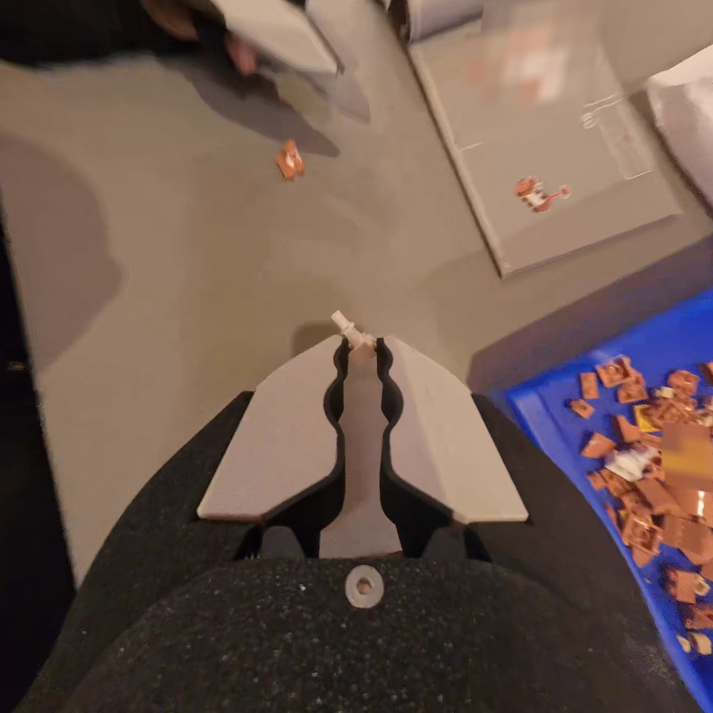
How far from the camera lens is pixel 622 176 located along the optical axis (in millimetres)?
219

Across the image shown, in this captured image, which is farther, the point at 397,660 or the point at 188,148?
the point at 188,148

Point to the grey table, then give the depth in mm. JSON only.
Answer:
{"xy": [186, 249], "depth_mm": 234}

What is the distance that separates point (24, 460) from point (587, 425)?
0.360 m

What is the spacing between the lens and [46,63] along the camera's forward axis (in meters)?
0.259

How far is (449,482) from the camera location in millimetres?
69

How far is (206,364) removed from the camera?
0.223 metres

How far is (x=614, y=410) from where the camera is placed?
200 mm

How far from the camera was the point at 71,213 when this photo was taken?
243 mm

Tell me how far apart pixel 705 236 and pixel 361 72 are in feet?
0.866

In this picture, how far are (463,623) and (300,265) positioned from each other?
216mm

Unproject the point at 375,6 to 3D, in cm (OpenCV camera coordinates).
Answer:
(1.5, -26.3, 24.9)

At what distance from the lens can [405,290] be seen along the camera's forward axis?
8.71 inches

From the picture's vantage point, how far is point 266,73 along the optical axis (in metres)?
0.248

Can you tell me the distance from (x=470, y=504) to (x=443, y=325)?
0.538 ft

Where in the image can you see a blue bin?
[562, 415]

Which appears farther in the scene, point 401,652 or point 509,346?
point 509,346

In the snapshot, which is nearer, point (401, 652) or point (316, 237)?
point (401, 652)

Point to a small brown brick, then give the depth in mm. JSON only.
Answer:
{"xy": [289, 160], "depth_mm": 229}

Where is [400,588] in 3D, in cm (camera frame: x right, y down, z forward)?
(0.7, 3.5, 4.9)
